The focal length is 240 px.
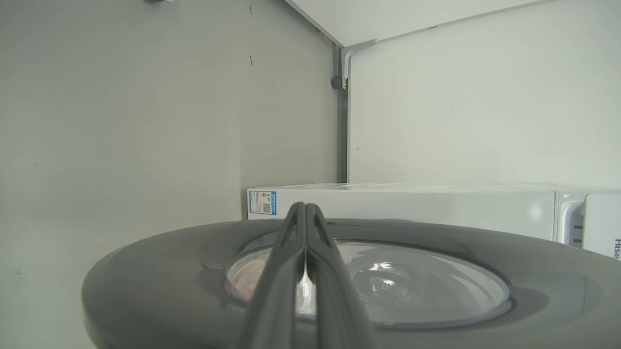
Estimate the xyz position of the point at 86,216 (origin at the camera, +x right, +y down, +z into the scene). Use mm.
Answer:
(-349, 65, 357)

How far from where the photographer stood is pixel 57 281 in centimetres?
32.2

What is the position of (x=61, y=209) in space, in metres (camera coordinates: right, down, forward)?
(-0.364, 0.051, 0.331)

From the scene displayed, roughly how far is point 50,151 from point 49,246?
13.6 cm

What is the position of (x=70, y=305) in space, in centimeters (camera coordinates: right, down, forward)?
(-36.6, 19.9, 33.4)

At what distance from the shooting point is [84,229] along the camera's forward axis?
1.163 ft

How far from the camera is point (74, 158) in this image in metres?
0.344

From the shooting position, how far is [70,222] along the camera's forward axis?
339mm

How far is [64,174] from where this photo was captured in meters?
0.333

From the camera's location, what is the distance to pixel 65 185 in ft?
1.096

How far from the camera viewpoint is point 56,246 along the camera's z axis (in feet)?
1.059

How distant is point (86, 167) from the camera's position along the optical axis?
1.176 ft

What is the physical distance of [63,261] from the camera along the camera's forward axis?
12.99 inches
